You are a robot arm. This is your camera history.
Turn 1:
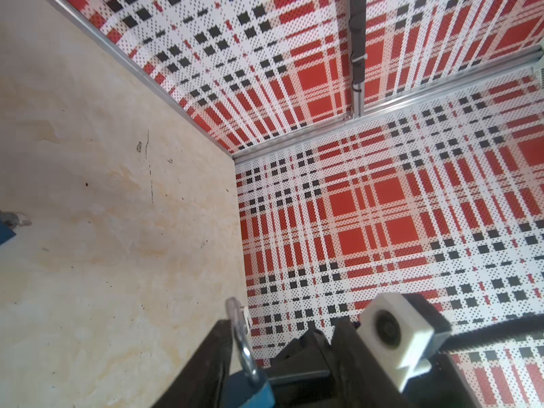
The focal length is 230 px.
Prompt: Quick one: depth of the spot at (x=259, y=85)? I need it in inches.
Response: 24.2 in

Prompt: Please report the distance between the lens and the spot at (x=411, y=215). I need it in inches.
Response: 25.2 in

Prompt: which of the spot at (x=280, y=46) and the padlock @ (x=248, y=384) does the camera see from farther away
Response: the spot at (x=280, y=46)

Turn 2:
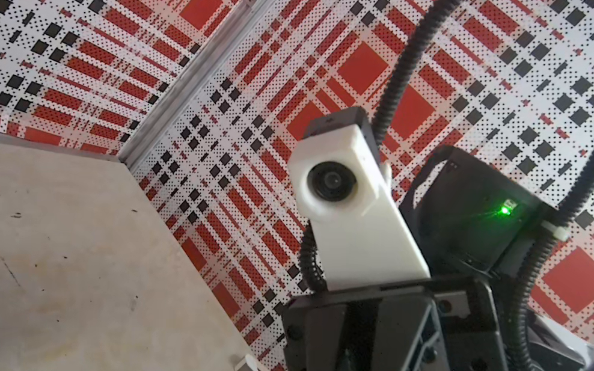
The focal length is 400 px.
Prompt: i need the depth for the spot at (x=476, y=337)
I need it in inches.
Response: 7.0 in

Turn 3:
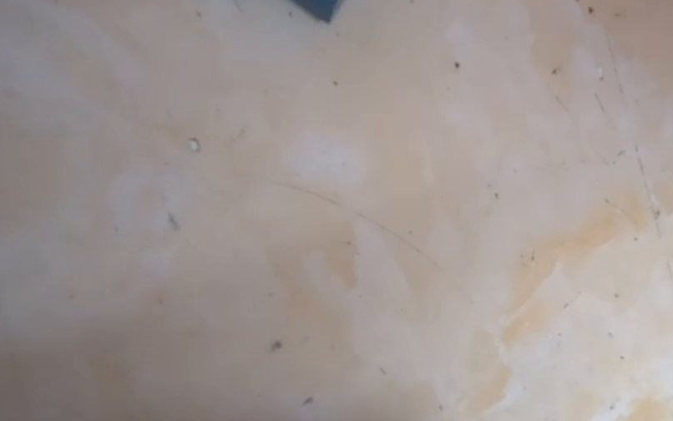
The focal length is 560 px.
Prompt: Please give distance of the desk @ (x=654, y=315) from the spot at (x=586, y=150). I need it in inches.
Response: 1.9 in

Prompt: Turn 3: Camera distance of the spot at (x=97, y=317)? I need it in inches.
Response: 4.7 in

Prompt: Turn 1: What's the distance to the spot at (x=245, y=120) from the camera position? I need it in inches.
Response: 28.6 in

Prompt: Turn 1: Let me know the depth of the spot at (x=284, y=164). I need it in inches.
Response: 32.5 in

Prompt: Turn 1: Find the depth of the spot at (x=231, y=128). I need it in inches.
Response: 29.6 in

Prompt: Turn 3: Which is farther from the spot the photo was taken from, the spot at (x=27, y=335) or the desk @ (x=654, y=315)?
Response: the desk @ (x=654, y=315)

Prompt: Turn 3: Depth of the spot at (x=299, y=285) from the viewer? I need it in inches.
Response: 5.0 in

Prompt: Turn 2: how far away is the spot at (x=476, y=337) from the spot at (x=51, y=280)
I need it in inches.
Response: 19.8 in

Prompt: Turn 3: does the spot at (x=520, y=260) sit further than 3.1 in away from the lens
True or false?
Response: true

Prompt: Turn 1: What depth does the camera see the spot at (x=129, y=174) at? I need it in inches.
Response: 16.0 in

